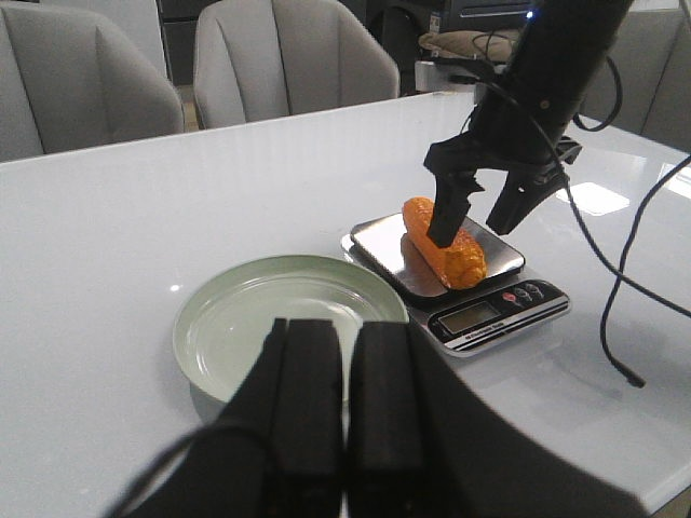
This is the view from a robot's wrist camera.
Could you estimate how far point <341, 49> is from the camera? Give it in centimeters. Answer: approximately 126.0 cm
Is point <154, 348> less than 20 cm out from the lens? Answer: no
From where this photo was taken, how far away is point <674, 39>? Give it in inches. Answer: approximately 41.6 in
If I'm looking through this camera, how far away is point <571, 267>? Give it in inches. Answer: approximately 22.8 in
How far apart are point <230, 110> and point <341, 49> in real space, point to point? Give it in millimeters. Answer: approximately 311 mm
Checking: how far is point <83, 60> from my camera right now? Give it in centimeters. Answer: approximately 103.2 cm
